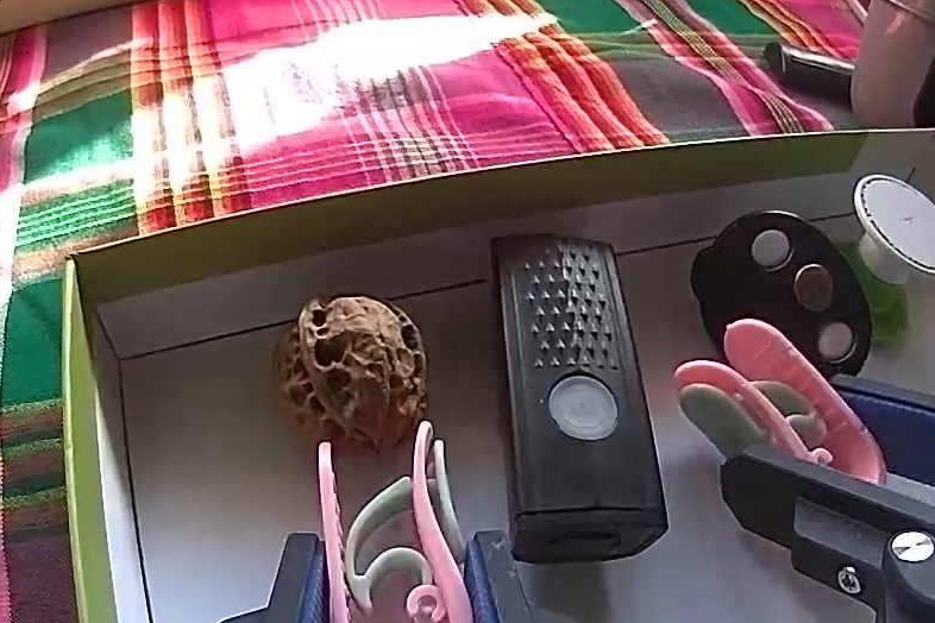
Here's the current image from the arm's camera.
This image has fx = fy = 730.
1. Would the walnut seen at (349,363) make it through a 0.01 metres-wide passage? Return a boolean.
false
2. Depth reading at the black remote seen at (581,450)?
0.124 metres
